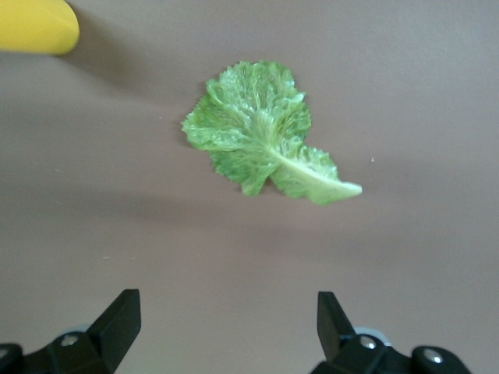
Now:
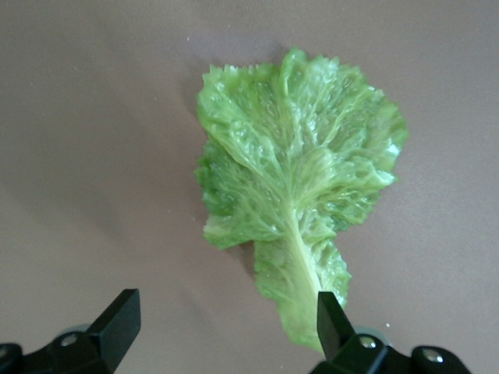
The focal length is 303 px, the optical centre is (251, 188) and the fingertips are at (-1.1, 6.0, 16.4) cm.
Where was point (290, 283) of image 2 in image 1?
[300, 181]
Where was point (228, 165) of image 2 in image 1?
[228, 155]
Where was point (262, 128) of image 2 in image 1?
[226, 126]
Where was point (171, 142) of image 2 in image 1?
[194, 168]
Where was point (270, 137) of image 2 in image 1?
[233, 127]
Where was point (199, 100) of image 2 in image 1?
[190, 140]
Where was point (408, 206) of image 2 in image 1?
[327, 97]
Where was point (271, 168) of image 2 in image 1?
[245, 140]
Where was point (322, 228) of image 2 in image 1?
[292, 145]
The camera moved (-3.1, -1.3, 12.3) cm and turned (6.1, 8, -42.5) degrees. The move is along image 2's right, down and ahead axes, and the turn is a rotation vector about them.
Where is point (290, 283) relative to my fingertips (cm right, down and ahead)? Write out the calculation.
Same point in image 1: (300, 181)
Lens distortion: small
Corrected for the turn = (300, 181) rotated by (-6.1, -8, 42.5) degrees = (242, 230)
Disparity in y = 230 - 283 = -53 px
Pixels from centre = 230 - 188 = 42 px
Depth = (focal length × move down - pixels from centre × move ahead) / disparity = (303 × (-1.3) - 42 × 12.3) / (-53) = (-393.9 - 516.6) / (-53) = -910.5 / (-53) = 17.2 cm
Right of the camera = (x - centre x) × depth / focal length = (290 - 251) × 17.2 / 303 = 2.2 cm
Down from the camera = (y - centre y) × depth / focal length = (283 - 188) × 17.2 / 303 = 5.4 cm
From the fingertips = (right, down, depth) - fingertips = (2.2, 5.4, 17.2) - (-1.1, 6.0, 16.4) = (3.3, -0.6, 0.8) cm
Would closing now pinch that exact spot? maybe
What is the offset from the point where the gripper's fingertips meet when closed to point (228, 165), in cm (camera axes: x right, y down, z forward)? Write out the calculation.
Same point in image 1: (228, 155)
Lens distortion: small
Corrected for the turn = (228, 155) rotated by (-6.1, -8, 42.5) degrees = (206, 162)
Disparity in x = 206 - 228 = -22 px
Pixels from centre = 206 - 251 = -45 px
Depth = (focal length × move right - pixels from centre × move ahead) / disparity = (303 × (-3.1) - (-45) × 12.3) / (-22) = (-939.3 - (-553.5)) / (-22) = -385.8 / (-22) = 17.5 cm
Right of the camera = (x - centre x) × depth / focal length = (228 - 251) × 17.5 / 303 = -1.3 cm
Down from the camera = (y - centre y) × depth / focal length = (165 - 188) × 17.5 / 303 = -1.3 cm
From the fingertips = (right, down, depth) - fingertips = (-1.3, -1.3, 17.5) - (-1.1, 6.0, 16.4) = (-0.2, -7.3, 1.1) cm
Would closing now pinch that exact spot? no
